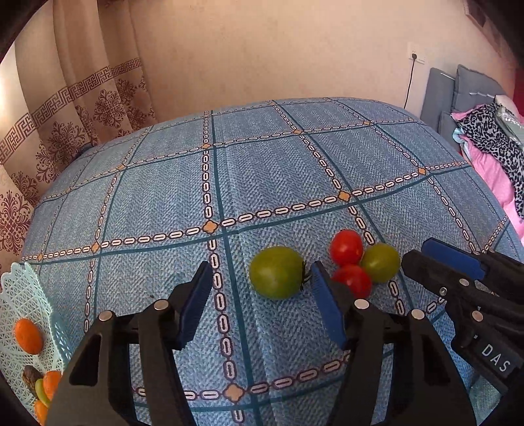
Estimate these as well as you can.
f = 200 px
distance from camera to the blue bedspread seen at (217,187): 19.2 cm.
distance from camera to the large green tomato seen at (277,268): 11.2 cm.
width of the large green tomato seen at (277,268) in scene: 3.2 cm.
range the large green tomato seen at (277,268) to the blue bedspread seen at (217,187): 11.1 cm.
